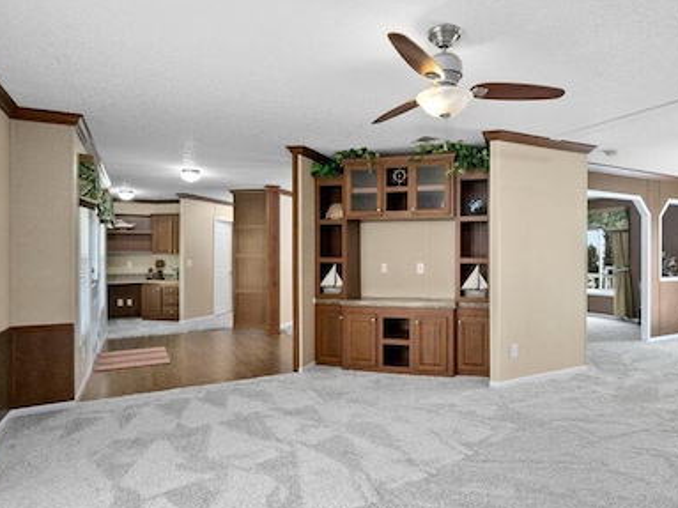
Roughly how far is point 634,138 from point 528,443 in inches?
135

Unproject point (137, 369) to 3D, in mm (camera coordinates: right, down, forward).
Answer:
(-2289, 1345, 6062)

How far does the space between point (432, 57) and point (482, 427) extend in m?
2.67

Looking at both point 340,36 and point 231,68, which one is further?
point 231,68

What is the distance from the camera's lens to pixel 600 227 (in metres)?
9.56

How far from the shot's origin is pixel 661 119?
4038 mm

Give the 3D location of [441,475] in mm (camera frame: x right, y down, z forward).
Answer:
(628, 1324, 2847)

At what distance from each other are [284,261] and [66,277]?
188 inches

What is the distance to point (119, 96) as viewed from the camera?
4001mm

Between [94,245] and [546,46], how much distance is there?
6.15 meters

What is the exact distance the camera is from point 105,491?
292 centimetres

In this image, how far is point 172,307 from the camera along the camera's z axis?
33.9ft

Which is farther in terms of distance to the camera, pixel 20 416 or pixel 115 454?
pixel 20 416

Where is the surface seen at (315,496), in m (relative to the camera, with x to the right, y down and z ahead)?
(-0.11, 1.32, 2.68)

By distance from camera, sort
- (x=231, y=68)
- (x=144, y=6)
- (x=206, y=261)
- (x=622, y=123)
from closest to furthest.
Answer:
(x=144, y=6) → (x=231, y=68) → (x=622, y=123) → (x=206, y=261)

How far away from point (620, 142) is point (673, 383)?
2.59m

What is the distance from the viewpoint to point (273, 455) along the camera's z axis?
328 centimetres

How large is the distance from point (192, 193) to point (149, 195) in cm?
110

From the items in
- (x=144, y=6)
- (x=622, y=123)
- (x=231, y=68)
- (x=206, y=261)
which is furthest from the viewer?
(x=206, y=261)

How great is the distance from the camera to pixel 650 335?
694 cm

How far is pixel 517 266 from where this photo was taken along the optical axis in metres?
4.82

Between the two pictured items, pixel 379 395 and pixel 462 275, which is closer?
pixel 379 395

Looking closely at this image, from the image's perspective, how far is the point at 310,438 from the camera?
3566 mm
